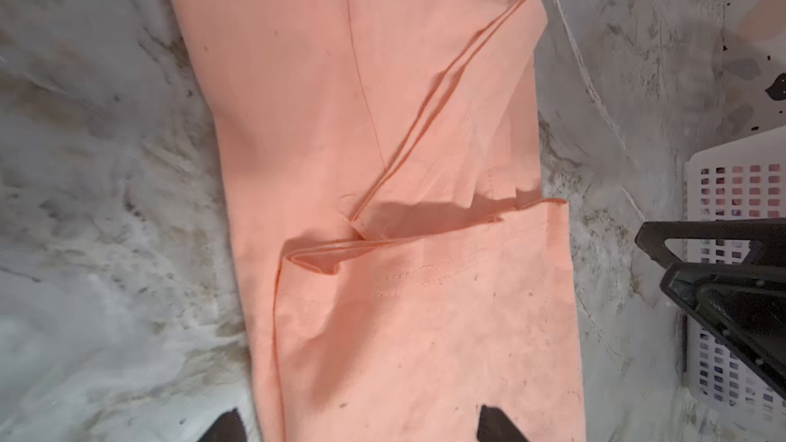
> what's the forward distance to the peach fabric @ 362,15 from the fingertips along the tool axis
0.139 meters
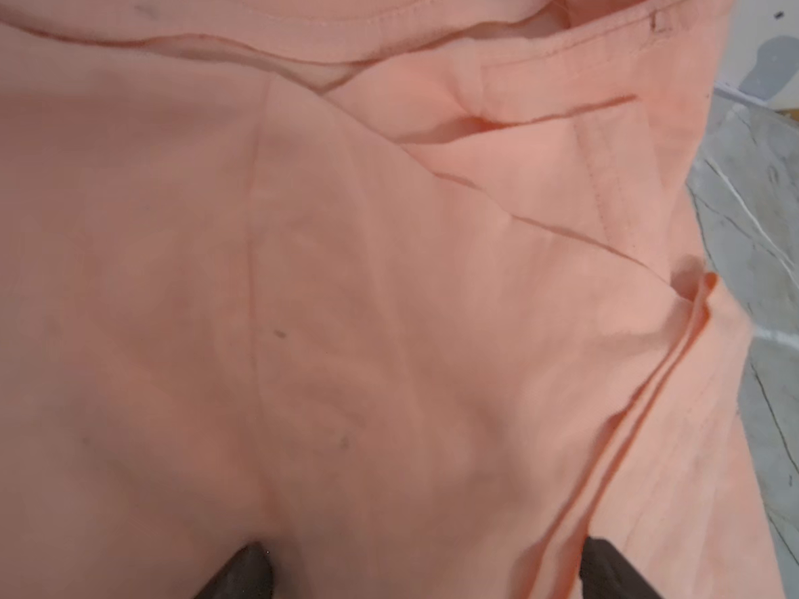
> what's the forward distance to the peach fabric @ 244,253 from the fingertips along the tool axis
0.039 meters
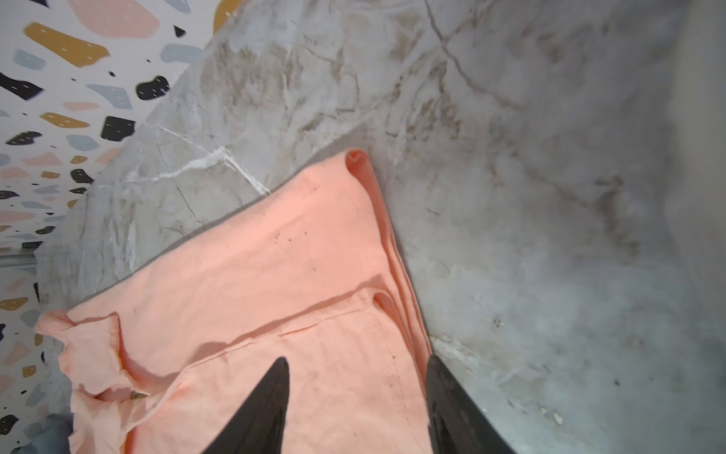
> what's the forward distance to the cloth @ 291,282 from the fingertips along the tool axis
0.102 meters
